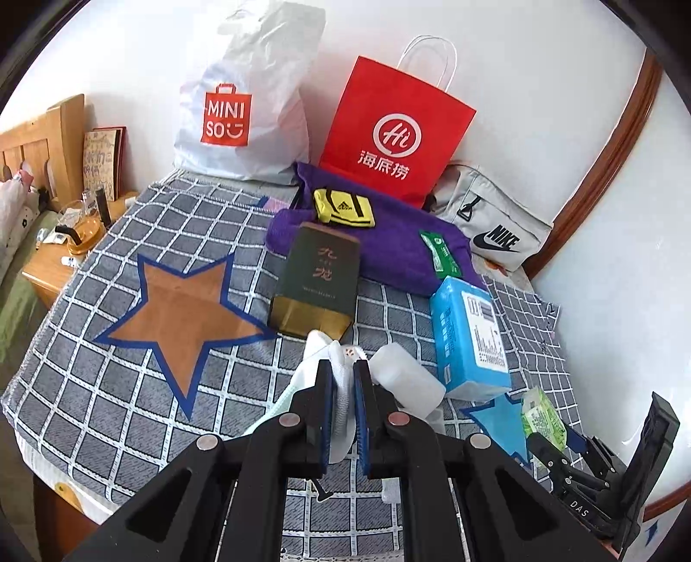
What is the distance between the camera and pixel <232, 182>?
40.4 cm

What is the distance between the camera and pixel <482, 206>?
48.2 cm

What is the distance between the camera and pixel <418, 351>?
32.6 cm

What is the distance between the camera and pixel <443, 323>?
33.4 cm

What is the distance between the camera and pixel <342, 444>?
10.6 cm

